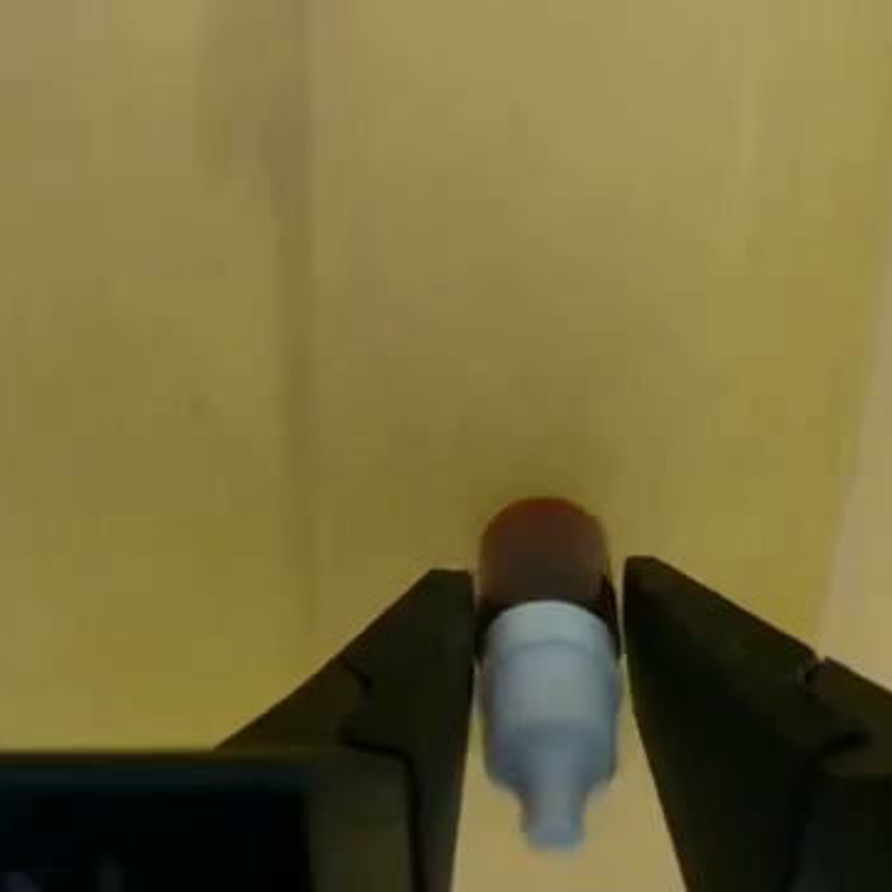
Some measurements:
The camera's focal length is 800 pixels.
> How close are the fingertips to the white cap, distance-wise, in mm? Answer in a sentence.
The gap is 22 mm.
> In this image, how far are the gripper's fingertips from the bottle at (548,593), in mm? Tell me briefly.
Around 12 mm, I'd say.
